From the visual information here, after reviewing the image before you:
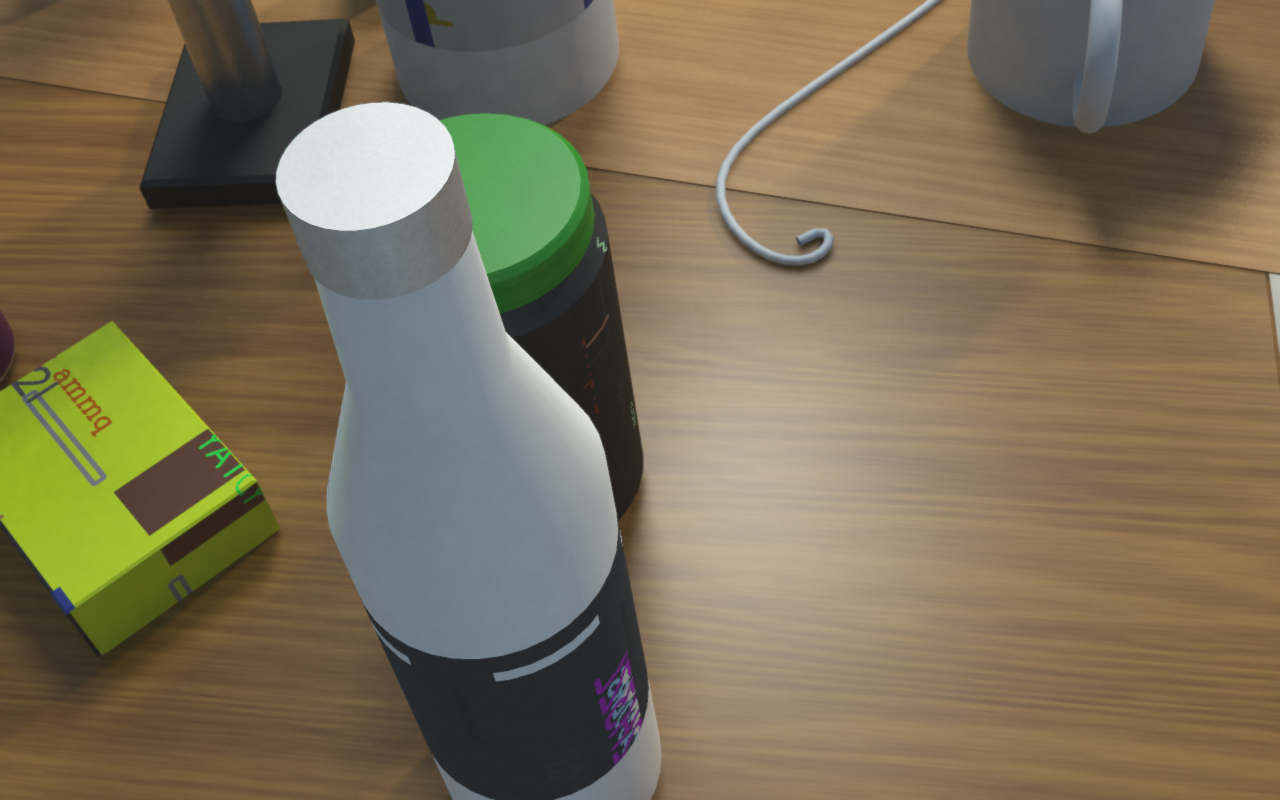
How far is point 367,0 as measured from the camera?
0.662 metres

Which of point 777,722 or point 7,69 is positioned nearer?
point 777,722

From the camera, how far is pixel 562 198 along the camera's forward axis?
1.321 ft

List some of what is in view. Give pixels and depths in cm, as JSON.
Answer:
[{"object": "box", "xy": [119, 488], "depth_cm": 48.7}]

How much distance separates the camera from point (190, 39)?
57.3 centimetres

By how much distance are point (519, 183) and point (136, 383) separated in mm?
174

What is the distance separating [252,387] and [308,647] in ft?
0.346

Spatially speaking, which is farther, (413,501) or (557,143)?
(557,143)

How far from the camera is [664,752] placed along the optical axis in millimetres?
448

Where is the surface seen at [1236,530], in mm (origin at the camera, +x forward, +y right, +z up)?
(473, 176, -38)

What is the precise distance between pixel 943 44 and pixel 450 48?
188 millimetres

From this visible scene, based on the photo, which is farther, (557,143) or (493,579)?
(557,143)

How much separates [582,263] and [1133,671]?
0.631 feet

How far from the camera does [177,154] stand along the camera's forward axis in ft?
1.946

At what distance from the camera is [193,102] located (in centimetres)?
61.0

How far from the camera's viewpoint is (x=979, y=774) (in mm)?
435

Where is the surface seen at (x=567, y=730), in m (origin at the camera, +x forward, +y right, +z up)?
(0.375, -0.017, -0.077)

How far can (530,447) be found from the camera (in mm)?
312
